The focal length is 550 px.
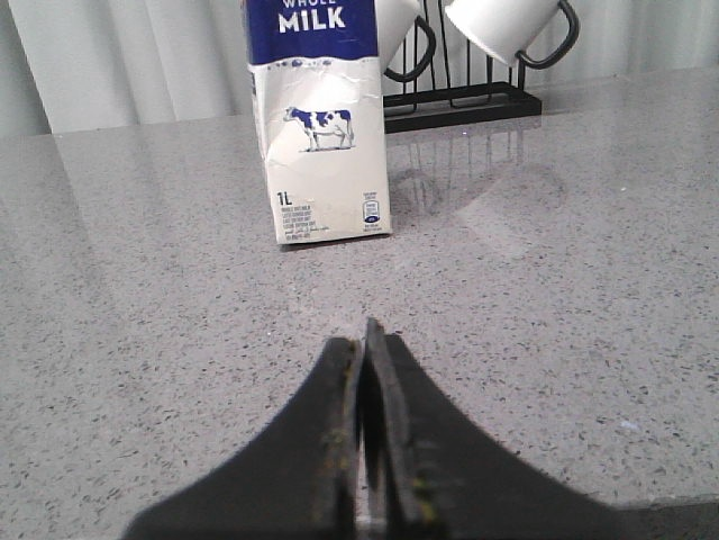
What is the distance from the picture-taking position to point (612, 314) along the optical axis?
0.257m

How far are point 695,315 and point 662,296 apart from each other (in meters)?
0.018

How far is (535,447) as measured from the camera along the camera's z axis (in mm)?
192

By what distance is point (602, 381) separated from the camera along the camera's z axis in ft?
0.715

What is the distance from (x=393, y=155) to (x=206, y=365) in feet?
1.026

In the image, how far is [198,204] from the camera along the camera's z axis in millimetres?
448

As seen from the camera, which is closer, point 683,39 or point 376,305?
point 376,305

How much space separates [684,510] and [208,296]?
0.237 m

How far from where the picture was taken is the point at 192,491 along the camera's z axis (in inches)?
2.44

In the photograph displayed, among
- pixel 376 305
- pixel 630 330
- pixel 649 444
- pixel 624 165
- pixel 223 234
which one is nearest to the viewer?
pixel 649 444

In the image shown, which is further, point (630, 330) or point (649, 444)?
point (630, 330)

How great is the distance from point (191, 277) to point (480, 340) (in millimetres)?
178

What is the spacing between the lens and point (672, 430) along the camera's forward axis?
0.193 m

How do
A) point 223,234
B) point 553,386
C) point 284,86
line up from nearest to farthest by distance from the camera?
1. point 553,386
2. point 284,86
3. point 223,234

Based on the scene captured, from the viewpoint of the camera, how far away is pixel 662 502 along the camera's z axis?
16.9cm

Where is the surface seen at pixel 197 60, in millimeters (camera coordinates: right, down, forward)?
(-210, -241, 718)

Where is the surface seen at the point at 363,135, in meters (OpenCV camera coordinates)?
(0.002, -0.065, 0.323)

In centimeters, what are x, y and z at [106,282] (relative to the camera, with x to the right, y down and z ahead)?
(-15.4, 2.1, 33.9)

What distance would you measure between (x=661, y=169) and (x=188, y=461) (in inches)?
15.04

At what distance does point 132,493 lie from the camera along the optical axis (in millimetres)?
192

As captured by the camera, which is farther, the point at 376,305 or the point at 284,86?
the point at 284,86

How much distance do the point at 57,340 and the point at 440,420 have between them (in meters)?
0.267

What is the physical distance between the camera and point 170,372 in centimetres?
25.1
